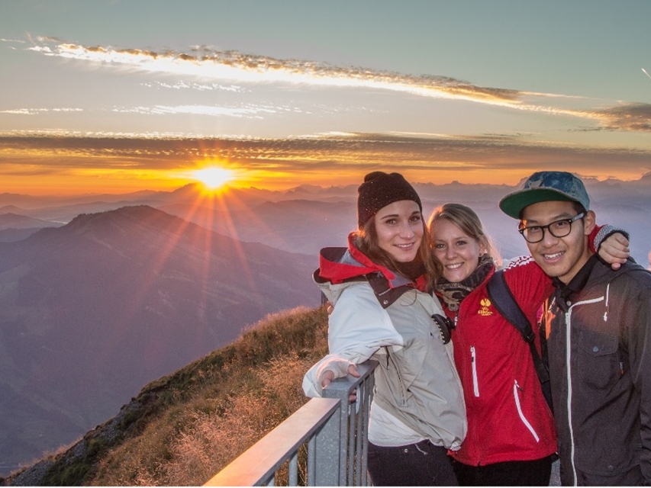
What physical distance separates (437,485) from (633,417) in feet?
2.58

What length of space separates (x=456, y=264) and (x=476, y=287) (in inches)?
7.2

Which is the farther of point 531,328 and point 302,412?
point 531,328

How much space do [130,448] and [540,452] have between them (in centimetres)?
1785

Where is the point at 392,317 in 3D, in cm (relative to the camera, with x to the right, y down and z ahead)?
(26, 28, 255)

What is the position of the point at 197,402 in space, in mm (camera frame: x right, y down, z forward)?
(-3371, 4169, 17548)

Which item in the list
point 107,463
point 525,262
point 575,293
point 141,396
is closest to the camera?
point 575,293

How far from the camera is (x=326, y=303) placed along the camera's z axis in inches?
739

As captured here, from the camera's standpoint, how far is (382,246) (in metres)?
2.88

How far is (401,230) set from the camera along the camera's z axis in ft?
9.48

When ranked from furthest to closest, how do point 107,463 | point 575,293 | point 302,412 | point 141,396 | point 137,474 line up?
point 141,396 > point 107,463 > point 137,474 > point 575,293 > point 302,412

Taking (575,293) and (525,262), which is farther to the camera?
(525,262)

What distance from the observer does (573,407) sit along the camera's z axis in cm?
237

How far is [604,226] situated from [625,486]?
941mm

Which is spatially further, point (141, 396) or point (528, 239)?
point (141, 396)

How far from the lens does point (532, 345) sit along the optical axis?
266 cm

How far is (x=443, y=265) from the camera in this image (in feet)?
9.64

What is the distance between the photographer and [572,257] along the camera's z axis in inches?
99.8

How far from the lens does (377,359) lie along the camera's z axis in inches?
104

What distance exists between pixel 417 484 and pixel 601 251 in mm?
1149

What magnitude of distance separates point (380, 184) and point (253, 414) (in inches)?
271

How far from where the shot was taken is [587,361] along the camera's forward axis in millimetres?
2316

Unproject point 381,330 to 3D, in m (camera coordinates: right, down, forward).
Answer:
(0.20, 0.32, 2.41)
